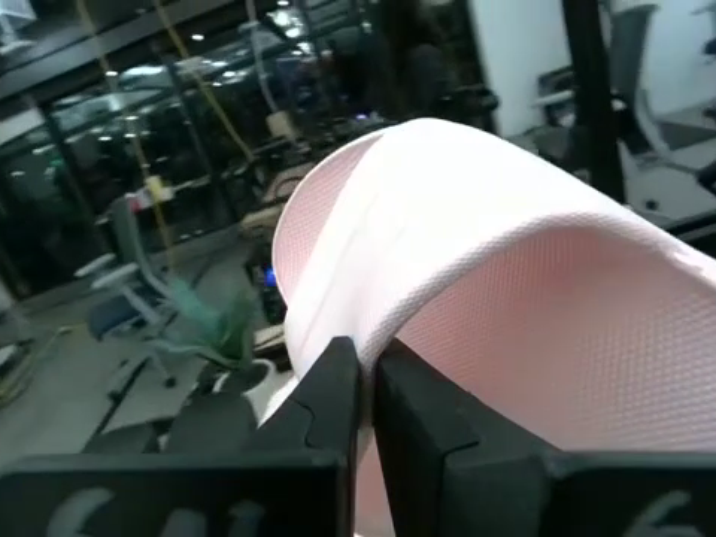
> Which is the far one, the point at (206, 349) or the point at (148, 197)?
point at (148, 197)
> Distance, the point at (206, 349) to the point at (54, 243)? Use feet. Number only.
14.1
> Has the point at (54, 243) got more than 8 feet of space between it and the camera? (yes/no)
Yes.
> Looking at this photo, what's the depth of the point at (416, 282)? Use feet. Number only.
0.3
